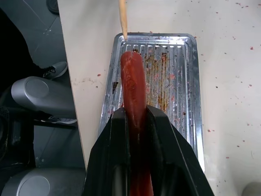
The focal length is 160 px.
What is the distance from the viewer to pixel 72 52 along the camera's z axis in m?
0.280

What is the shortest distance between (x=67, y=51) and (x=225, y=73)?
25.6 cm

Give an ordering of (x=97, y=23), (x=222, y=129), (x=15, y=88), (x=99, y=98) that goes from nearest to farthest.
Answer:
1. (x=222, y=129)
2. (x=99, y=98)
3. (x=97, y=23)
4. (x=15, y=88)

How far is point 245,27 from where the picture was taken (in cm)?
25.9

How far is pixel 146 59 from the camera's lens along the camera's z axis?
0.252 m

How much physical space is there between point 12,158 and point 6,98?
0.144 m

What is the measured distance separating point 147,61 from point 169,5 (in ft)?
0.427

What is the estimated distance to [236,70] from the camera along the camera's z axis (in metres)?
0.233

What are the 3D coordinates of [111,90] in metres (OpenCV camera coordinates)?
(-0.025, -0.010, 0.238)

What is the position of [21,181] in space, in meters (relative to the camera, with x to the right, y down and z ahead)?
(-0.200, 0.159, 0.300)

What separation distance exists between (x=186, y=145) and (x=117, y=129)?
3.0 centimetres

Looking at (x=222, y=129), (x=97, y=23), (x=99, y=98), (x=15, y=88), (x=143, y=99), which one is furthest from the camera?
(x=15, y=88)

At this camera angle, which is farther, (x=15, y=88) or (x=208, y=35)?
(x=15, y=88)

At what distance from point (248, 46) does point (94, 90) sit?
248 millimetres

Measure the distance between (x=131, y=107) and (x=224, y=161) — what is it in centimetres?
17.0

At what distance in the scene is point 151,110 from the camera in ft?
0.284

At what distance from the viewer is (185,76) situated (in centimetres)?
23.4

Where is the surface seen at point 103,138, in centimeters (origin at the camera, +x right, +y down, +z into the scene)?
(-1.1, 1.8, 7.1)

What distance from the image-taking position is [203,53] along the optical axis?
0.249 meters

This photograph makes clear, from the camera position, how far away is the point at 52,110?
416mm

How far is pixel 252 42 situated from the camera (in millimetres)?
247

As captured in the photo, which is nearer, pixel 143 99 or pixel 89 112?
pixel 143 99

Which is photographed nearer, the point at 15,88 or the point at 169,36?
the point at 169,36
